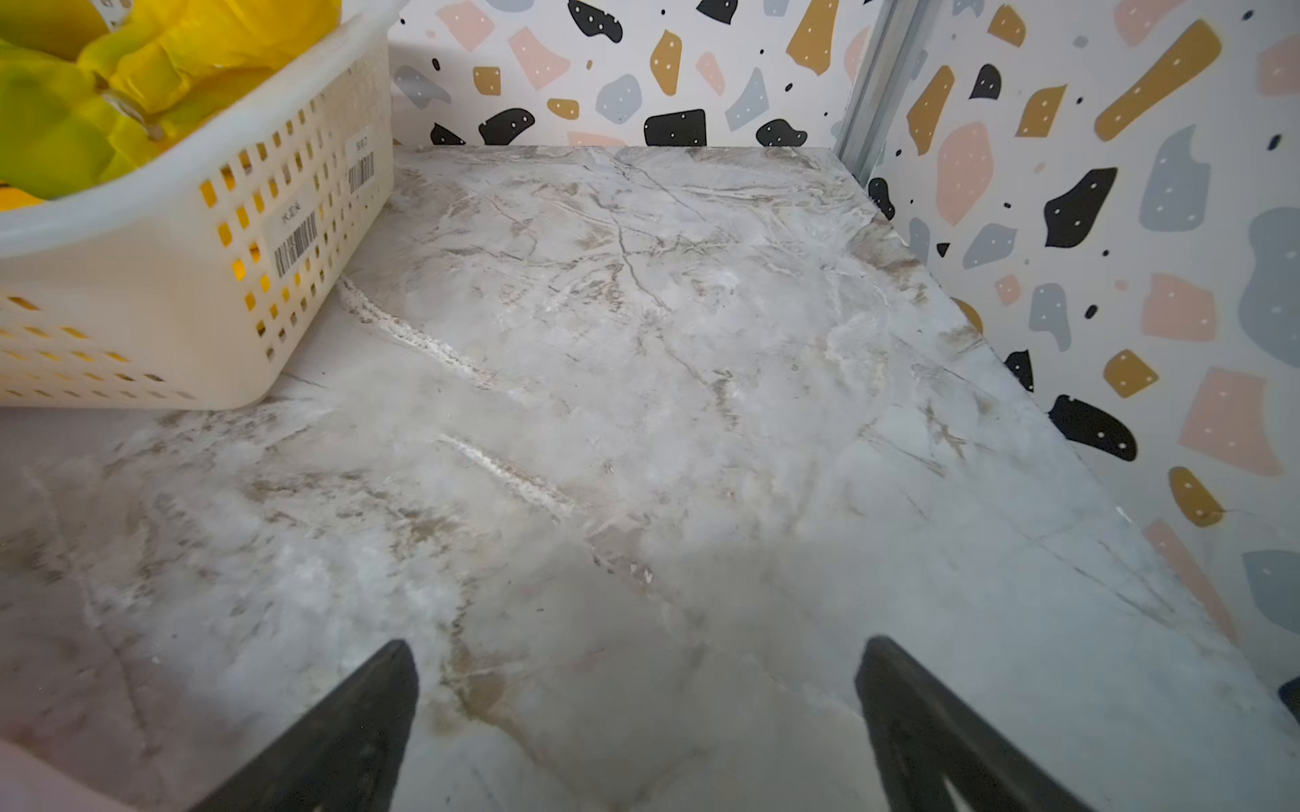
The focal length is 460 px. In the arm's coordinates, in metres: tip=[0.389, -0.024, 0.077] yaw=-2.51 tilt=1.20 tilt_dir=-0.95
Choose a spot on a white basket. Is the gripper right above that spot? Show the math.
White basket: at (169, 277)
Where the gripper would land: (632, 722)
Gap right in the image ≈ -0.152 m
Gap up in the image ≈ 0.097 m
Image right, in the arm's axes = (cos(yaw), sin(yaw)) = (cos(-2.51), sin(-2.51)) = (-0.807, -0.590)
Image up, in the arm's axes = (-sin(yaw), cos(yaw)) = (0.590, -0.807)
Move = gap right × image right + gap up × image up = -0.152 × (-0.807, -0.590) + 0.097 × (0.590, -0.807) = (0.180, 0.011) m
Goal = tip + move = (0.389, -0.024) + (0.180, 0.011) = (0.569, -0.013) m
Length of the move = √(0.180² + 0.011²) = 0.180 m
Lined up (within 0.02 m)? 0.180 ≥ 0.02, so no
